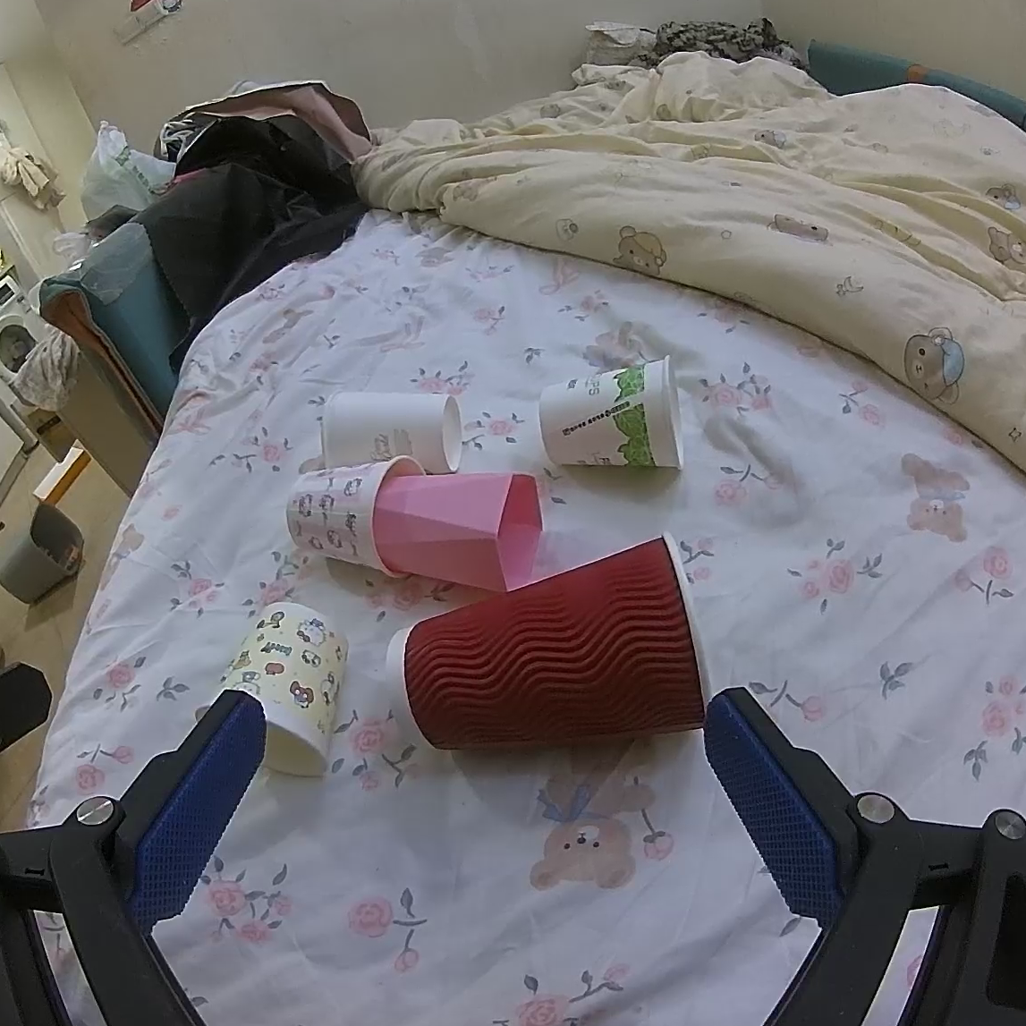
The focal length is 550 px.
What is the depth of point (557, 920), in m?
0.189
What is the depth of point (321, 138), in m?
0.969
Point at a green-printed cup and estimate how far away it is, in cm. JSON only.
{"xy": [610, 424], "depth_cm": 31.3}
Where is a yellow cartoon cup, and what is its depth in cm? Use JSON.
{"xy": [292, 688], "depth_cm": 24.0}
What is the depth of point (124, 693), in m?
0.309
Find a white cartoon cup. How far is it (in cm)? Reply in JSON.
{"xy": [333, 513], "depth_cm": 31.2}
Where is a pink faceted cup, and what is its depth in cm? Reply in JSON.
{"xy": [458, 527], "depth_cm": 27.8}
